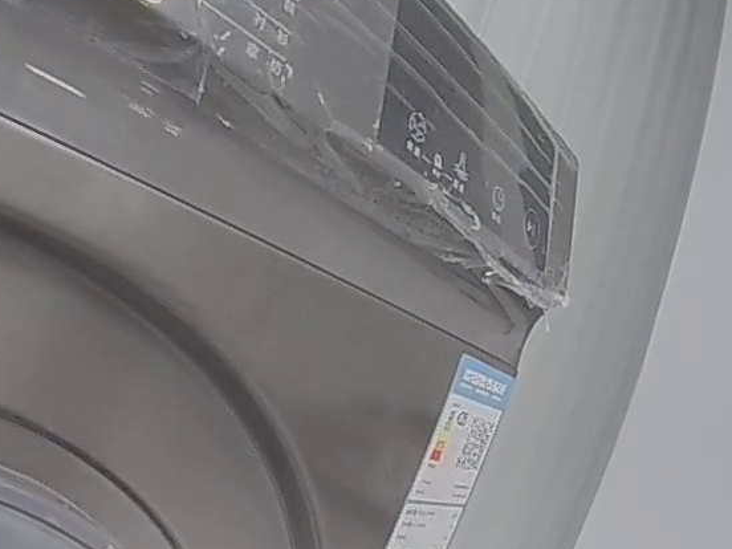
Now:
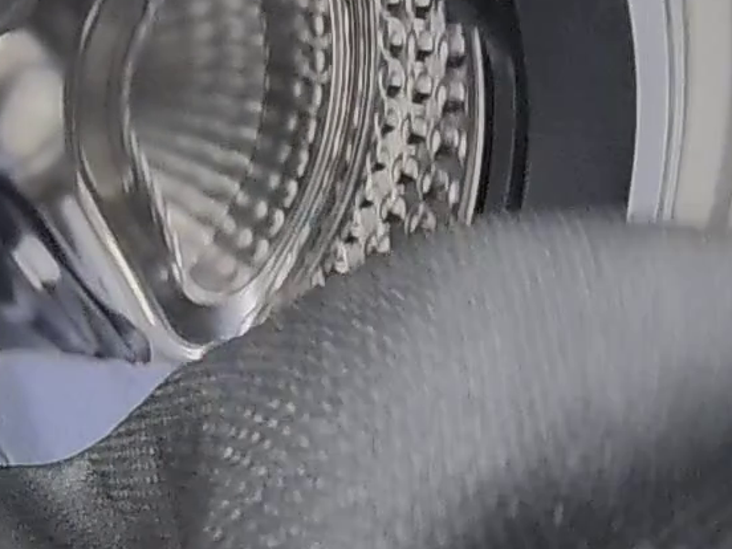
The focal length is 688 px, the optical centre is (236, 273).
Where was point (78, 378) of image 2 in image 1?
out of view
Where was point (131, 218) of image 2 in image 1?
out of view
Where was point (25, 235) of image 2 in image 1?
out of view
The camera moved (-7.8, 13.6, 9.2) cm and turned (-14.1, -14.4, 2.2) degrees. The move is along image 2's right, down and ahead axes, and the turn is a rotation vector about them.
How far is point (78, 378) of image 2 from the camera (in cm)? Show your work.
Match in image 1: out of view, so can't triangulate
Depth: about 27.7 cm
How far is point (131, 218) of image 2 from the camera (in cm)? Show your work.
Match in image 1: out of view, so can't triangulate
Depth: about 44.3 cm
